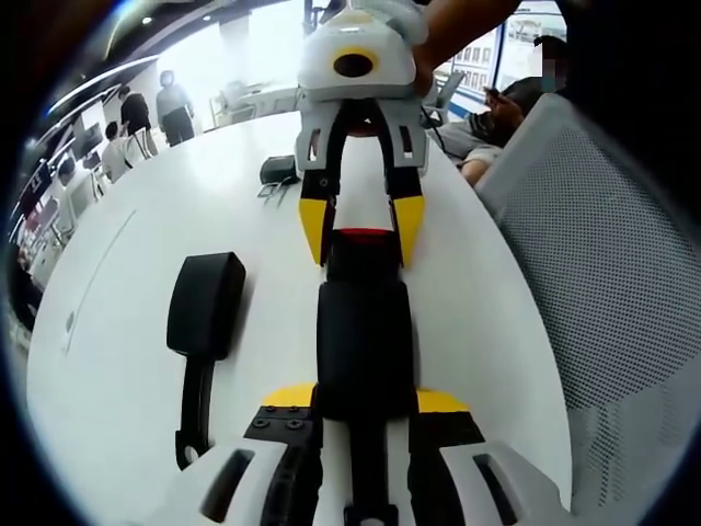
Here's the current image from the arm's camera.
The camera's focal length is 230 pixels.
Between the spot at (x=241, y=145) and the spot at (x=536, y=179), which is at greater depth? spot at (x=241, y=145)
Is the spot at (x=527, y=403) out past 23 centimeters from the camera? True or false? false
Can you tell how far the spot at (x=197, y=240) is from the camera in cm? Leave out the unit. 19.6
